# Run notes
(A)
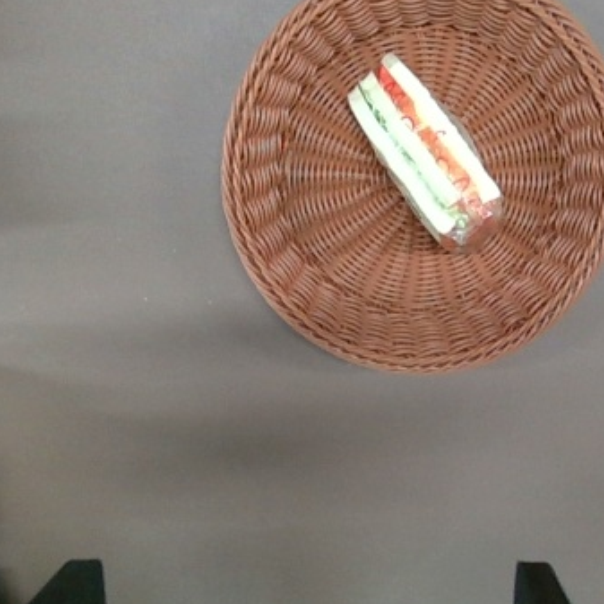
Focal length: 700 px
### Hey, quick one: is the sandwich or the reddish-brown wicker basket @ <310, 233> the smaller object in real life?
sandwich

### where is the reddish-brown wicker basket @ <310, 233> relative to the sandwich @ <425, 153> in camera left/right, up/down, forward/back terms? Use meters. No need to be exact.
0.08 left / 0.04 down / 0.10 forward

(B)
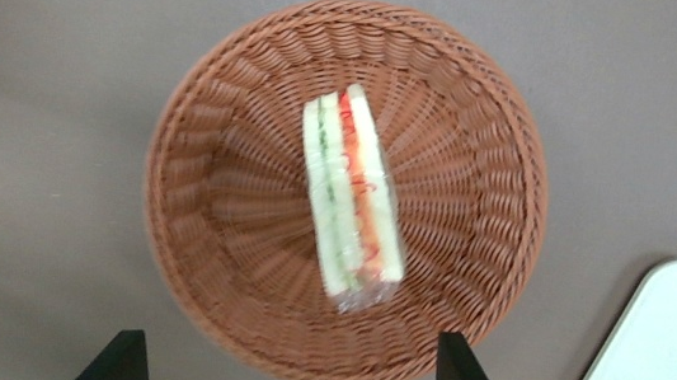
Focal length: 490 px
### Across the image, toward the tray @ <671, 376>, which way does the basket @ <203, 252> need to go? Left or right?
right

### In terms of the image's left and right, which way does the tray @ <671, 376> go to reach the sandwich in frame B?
left

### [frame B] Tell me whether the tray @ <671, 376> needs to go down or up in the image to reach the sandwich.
up

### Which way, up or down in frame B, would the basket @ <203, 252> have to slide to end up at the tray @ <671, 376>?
down

